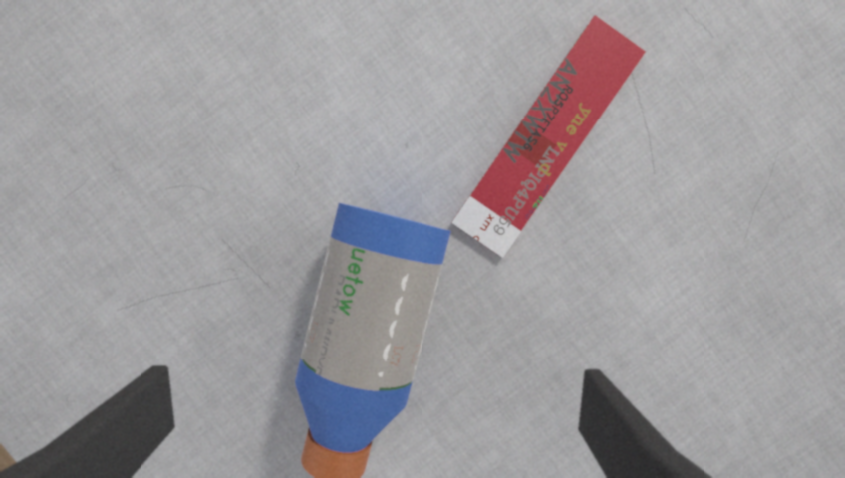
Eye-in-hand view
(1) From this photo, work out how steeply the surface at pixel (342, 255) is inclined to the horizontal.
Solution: 38°
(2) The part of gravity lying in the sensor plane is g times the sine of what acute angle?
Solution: 3°
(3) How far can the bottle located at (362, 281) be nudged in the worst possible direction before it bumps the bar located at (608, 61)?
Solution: 1 cm
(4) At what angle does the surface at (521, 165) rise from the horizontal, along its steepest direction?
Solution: 0°
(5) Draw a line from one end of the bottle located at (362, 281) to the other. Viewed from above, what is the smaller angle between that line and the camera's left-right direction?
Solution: 76°
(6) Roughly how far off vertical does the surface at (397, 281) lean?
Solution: 71°
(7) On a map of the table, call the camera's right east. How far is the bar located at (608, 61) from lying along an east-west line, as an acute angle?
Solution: 56°
